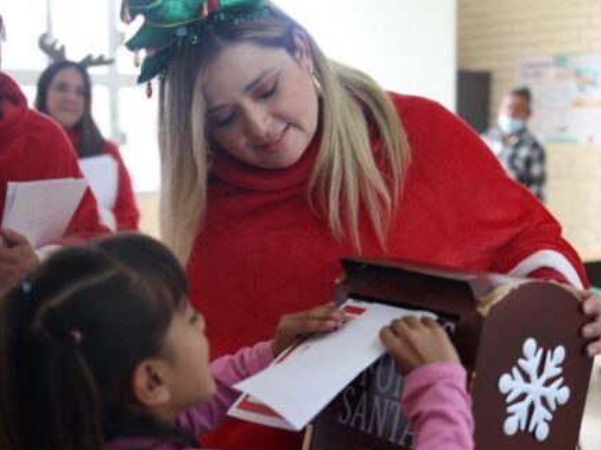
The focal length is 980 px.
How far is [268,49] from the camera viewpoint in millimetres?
1420

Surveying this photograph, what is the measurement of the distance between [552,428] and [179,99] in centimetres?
72

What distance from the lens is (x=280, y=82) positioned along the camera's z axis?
142 cm

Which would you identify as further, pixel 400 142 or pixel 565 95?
pixel 565 95

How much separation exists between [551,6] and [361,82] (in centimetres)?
526

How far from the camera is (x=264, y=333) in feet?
4.93

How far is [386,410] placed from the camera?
1.11 meters

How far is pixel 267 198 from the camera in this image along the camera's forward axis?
1.51 m

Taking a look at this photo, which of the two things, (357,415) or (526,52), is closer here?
(357,415)

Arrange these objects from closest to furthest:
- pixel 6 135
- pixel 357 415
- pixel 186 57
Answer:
pixel 357 415 → pixel 186 57 → pixel 6 135

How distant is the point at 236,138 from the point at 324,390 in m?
0.54

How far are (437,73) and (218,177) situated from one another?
5.25 metres

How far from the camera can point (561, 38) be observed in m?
6.41

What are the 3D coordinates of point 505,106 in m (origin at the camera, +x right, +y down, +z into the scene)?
(1.28, -0.74, 6.08)

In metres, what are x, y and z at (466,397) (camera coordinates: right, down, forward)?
(0.17, 0.18, 1.01)

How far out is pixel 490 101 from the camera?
7005 millimetres

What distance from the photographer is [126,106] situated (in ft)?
20.6

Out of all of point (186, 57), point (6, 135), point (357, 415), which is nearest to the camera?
point (357, 415)

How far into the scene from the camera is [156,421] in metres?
1.03

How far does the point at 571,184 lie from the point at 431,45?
4.32ft

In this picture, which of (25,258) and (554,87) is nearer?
(25,258)

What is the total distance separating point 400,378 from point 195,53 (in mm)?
600

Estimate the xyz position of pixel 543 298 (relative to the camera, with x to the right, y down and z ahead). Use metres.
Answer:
(0.28, 0.08, 1.10)
